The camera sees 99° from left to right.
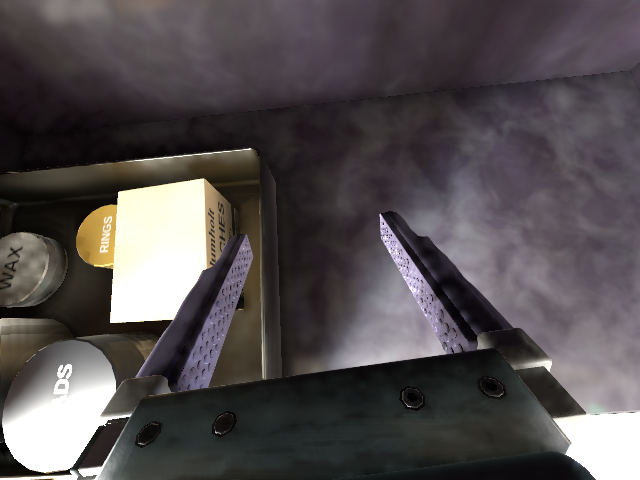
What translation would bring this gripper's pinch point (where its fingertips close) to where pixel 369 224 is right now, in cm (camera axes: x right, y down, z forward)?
(5.3, -1.3, 10.7)

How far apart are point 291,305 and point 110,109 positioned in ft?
0.972

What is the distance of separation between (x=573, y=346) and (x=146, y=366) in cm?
31.8

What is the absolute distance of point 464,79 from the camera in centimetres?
29.7

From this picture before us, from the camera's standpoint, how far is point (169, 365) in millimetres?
81

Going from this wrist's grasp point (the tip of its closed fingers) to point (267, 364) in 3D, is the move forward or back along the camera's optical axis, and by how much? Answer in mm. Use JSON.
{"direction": "forward", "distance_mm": 29}

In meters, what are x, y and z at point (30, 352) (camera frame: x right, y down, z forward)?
(-0.233, 0.091, 0.219)

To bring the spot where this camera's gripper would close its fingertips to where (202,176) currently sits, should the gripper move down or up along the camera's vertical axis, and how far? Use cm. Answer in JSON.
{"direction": "up", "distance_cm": 6.2}

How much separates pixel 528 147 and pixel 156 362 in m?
0.362

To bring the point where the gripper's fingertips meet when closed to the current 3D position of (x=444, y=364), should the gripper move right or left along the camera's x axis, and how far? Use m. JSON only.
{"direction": "right", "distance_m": 0.030}

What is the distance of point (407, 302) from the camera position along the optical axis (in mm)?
254

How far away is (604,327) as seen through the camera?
23.8cm

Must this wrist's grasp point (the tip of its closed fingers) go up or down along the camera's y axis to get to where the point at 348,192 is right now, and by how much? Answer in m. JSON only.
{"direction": "up", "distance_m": 0.047}

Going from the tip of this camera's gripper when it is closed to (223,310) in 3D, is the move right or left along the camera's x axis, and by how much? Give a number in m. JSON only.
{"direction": "left", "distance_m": 0.038}

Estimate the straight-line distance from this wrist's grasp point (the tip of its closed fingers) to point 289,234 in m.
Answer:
0.113

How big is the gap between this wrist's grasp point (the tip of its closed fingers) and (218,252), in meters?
0.092

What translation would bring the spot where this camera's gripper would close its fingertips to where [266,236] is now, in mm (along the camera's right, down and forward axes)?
(-42, 0, 59)

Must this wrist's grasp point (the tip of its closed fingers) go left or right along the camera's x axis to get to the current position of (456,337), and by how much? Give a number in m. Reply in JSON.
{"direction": "right", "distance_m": 0.044}

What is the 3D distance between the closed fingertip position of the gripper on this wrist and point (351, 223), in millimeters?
115

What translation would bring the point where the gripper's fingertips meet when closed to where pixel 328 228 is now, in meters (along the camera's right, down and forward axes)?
(0.012, -0.009, 0.109)
